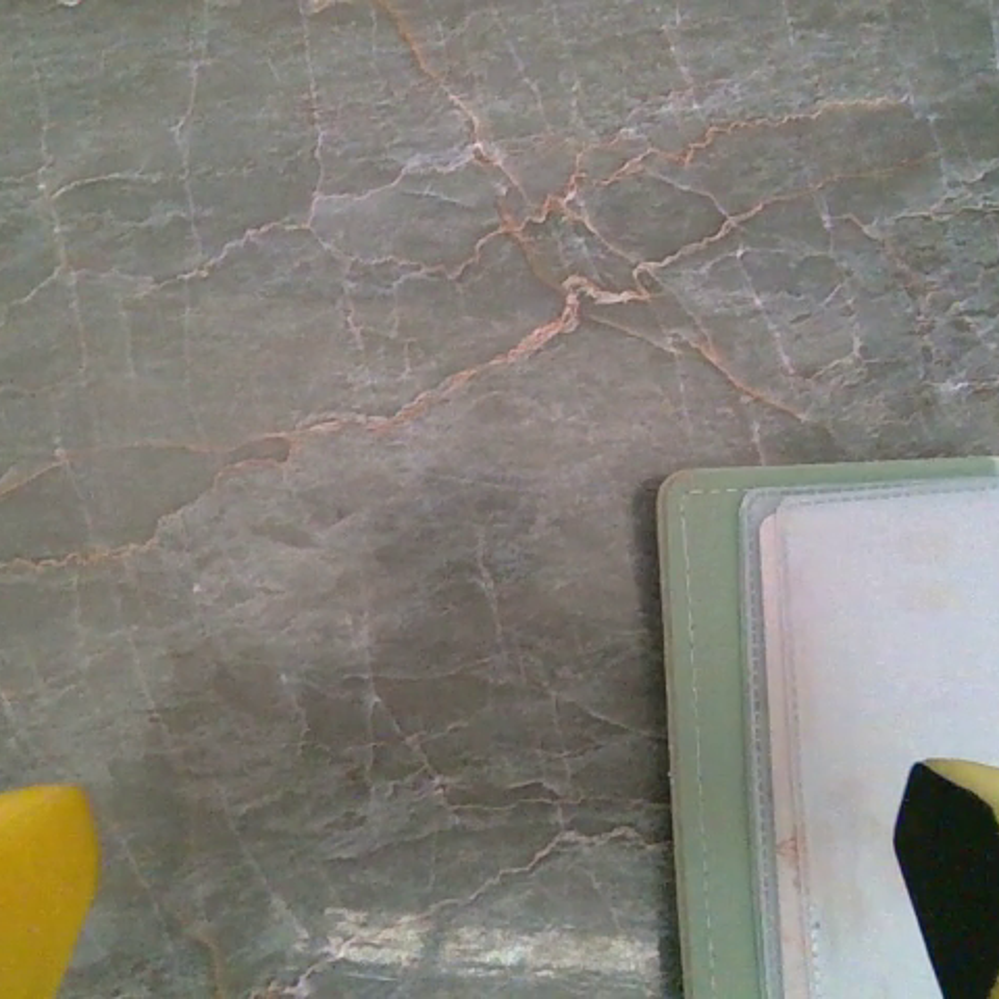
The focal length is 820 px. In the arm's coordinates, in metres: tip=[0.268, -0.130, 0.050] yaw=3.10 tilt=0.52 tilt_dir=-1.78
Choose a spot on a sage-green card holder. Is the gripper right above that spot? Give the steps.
Sage-green card holder: at (875, 615)
Spot straight below the gripper: (472, 729)
Offset right in the picture ~ 0.064 m
Offset up in the picture ~ 0.019 m
Picture right, in the arm's axes = (cos(yaw), sin(yaw)) = (cos(3.10), sin(3.10)) = (-0.999, 0.042)
Picture up, in the arm's axes = (-sin(yaw), cos(yaw)) = (-0.042, -0.999)
Move = offset right * picture right + offset up * picture up = 0.064 * (-0.999, 0.042) + 0.019 * (-0.042, -0.999) = (-0.065, -0.016) m
Target = tip + move = (0.268, -0.130) + (-0.065, -0.016) = (0.203, -0.146) m
Length of the move = sqrt((-0.065)**2 + (-0.016)**2) = 0.067 m
Lined up (within 0.02 m)? 0.067 >= 0.02, so no
